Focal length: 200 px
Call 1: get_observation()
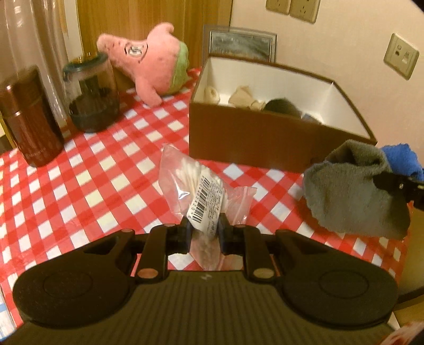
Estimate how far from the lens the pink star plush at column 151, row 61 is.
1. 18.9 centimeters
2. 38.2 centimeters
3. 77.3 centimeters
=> 2
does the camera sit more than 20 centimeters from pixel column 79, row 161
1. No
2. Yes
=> 2
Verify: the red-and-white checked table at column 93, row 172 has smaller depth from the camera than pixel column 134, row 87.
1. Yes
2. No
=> 1
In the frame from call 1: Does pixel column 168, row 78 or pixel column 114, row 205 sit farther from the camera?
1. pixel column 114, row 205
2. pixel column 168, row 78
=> 2
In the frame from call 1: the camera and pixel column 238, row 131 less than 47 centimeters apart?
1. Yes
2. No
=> 1
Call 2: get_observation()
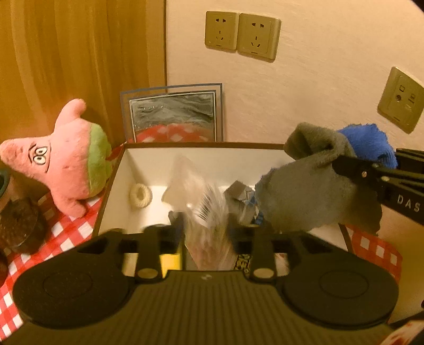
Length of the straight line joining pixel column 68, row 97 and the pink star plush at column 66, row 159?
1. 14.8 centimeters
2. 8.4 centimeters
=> 1
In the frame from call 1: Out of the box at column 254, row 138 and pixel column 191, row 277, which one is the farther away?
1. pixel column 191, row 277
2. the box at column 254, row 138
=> 2
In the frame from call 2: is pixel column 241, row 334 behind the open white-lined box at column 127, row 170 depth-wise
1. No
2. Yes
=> 1
